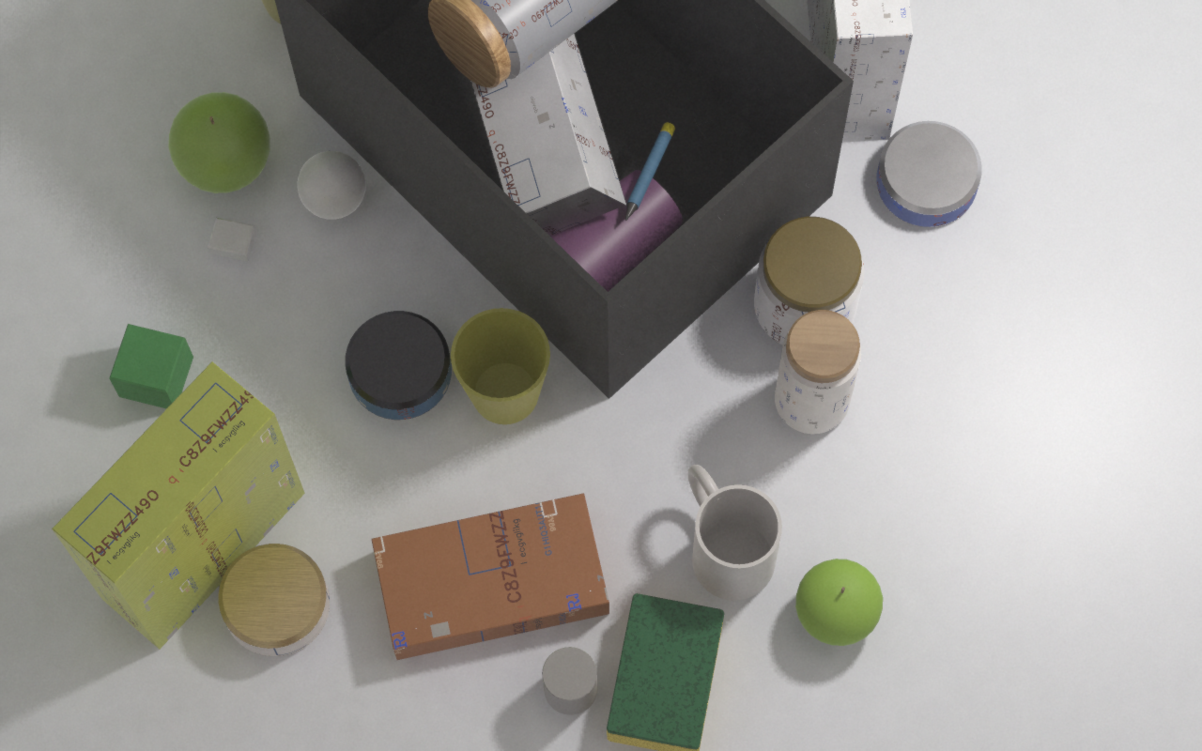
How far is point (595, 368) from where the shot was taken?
2155 millimetres

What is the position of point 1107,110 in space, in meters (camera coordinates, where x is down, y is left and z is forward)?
(-0.225, -0.430, 2.276)

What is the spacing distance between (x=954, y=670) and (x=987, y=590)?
0.072m

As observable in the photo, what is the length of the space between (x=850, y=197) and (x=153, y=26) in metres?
0.616

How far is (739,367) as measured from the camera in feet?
7.222

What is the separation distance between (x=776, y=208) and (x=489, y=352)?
0.259 meters

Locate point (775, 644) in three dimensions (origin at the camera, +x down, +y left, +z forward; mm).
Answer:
(213, -138, 2123)

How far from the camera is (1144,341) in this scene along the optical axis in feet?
7.238

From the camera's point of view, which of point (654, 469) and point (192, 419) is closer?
point (192, 419)

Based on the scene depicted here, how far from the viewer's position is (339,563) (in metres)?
2.148

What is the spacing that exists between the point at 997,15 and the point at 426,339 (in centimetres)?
57.3

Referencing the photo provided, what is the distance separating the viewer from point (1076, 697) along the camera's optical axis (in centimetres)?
210.7

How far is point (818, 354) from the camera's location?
2.060 metres

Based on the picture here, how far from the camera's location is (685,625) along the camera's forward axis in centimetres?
209.0

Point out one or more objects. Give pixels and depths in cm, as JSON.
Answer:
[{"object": "cylinder", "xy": [570, 681], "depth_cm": 206.2}, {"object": "ball", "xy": [331, 185], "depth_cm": 219.9}]

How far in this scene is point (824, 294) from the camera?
6.946 ft

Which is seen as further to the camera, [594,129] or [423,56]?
[423,56]

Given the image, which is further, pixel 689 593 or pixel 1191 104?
pixel 1191 104
